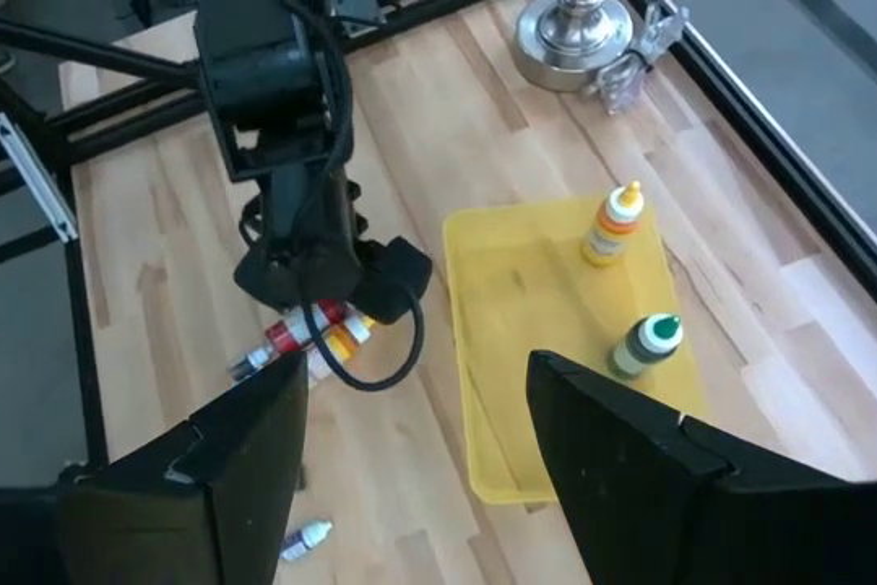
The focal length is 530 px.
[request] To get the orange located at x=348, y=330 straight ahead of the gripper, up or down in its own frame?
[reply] It's down in the gripper's frame.
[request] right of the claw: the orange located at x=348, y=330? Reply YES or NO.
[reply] NO.
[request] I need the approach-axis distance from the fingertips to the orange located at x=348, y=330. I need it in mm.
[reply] Estimated 363mm.
